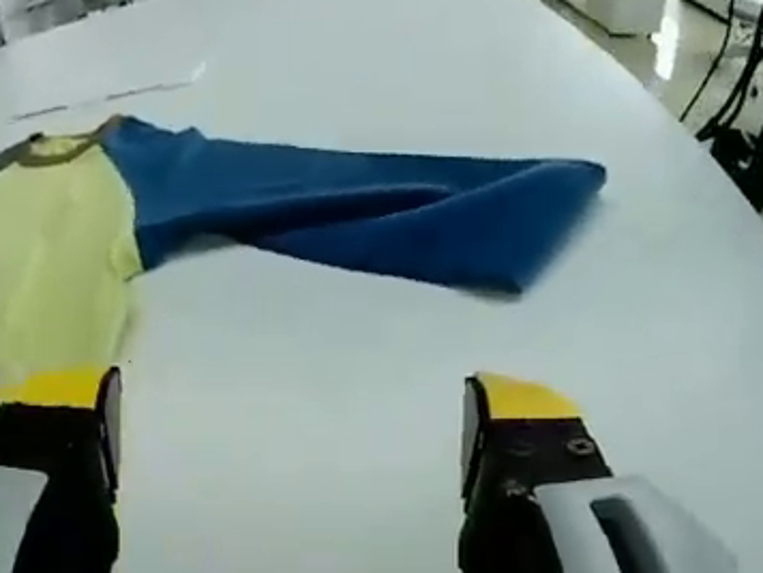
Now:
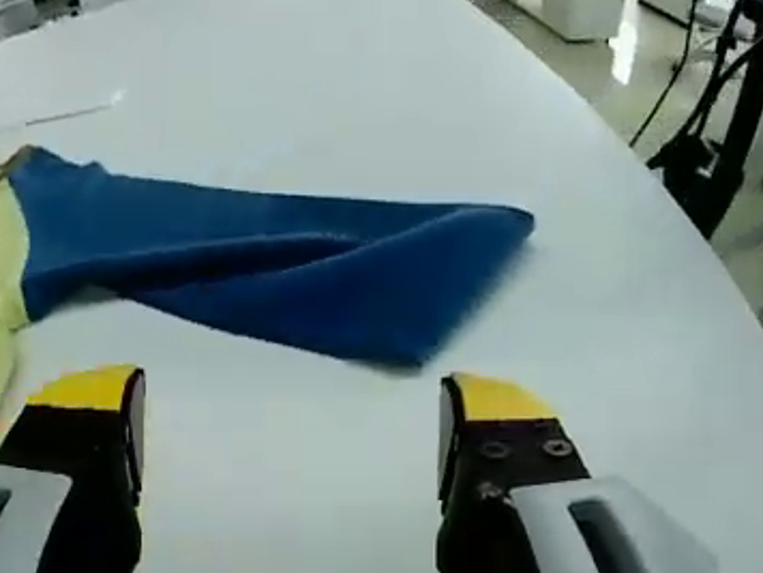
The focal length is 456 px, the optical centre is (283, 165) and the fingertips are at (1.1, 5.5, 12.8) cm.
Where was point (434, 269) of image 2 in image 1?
[524, 212]
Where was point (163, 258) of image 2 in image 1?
[274, 208]
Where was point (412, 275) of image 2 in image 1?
[506, 217]
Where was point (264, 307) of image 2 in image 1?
[376, 247]
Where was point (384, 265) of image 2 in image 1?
[482, 207]
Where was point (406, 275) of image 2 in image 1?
[501, 217]
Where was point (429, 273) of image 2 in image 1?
[521, 216]
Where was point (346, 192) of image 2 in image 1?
[434, 152]
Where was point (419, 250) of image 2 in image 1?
[508, 197]
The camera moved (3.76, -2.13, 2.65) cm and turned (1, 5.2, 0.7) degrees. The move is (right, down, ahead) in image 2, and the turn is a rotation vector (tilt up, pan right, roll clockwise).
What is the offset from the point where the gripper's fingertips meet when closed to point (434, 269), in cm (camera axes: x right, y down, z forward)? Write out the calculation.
Same point in image 1: (524, 212)
Lens distortion: large, but it has little effect on this depth
Corrected for the turn = (524, 212) rotated by (-1, -5.2, -0.7) degrees = (474, 215)
Shift in y = 215 - 269 = -54 px
Pixels from centre = 215 - 165 = 50 px
Depth = (focal length * move down - pixels from centre * move ahead) / shift = (456 * (-2.13) - 50 * 2.65) / (-54) = (-971.28 - 132.5) / (-54) = -1103.78 / (-54) = 20.4 cm
Right of the camera: about 7.1 cm
Down from the camera: about 4.9 cm
Offset = (right, down, depth) - fingertips = (7.1, 4.9, 20.4) - (1.1, 5.5, 12.8) = (6.0, -0.6, 7.6) cm
Between the fingers? no
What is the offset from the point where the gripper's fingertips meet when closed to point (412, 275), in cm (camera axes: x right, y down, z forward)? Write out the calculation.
Same point in image 1: (506, 217)
Lens distortion: large, but it has little effect on this depth
Corrected for the turn = (506, 217) rotated by (-1, -5.2, -0.7) degrees = (458, 221)
Shift in y = 221 - 275 = -54 px
Pixels from centre = 221 - 165 = 56 px
Depth = (focal length * move down - pixels from centre * move ahead) / shift = (456 * (-2.13) - 56 * 2.65) / (-54) = (-971.28 - 148.4) / (-54) = -1119.68 / (-54) = 20.7 cm
Right of the camera: about 6.1 cm
Down from the camera: about 5.3 cm
Offset = (right, down, depth) - fingertips = (6.1, 5.3, 20.7) - (1.1, 5.5, 12.8) = (5.0, -0.2, 7.9) cm
Between the fingers? no
